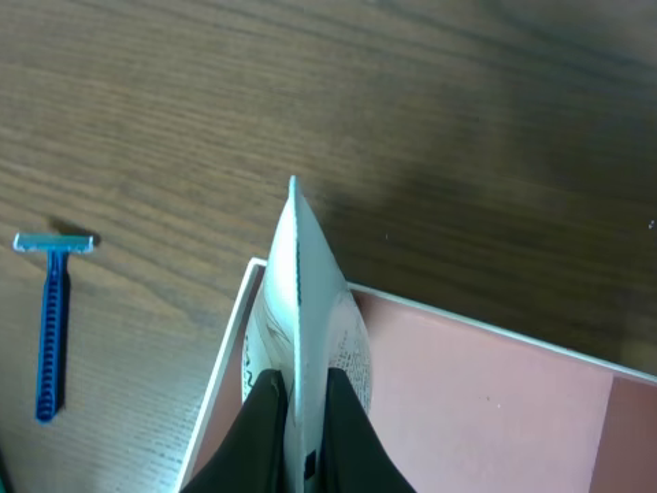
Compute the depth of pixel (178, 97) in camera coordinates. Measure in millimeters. About 288 mm.
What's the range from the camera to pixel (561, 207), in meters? It's about 0.265 m away.
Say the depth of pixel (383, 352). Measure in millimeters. Pixel (383, 352) sits about 258 mm away.
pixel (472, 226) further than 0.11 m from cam Yes
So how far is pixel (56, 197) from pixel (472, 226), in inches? About 10.5 in, straight-line.
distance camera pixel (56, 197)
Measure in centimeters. About 28.4 cm.
